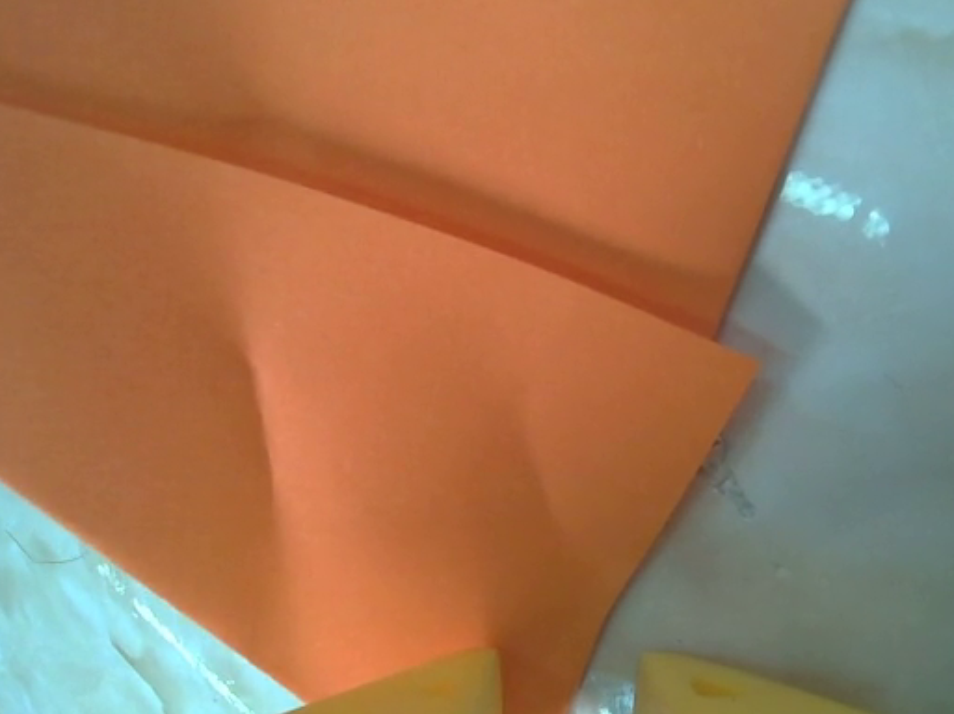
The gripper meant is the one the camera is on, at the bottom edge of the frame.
Report the horizontal and vertical correction that brings the gripper in line with the orange paper at x=579, y=110. Reply in plain English.
0 centimetres right and 7 centimetres up, then it's aligned.
What's the z-distance of the orange paper at x=579, y=110 from the camera? Reply in plain English.
Depth: 8 centimetres.
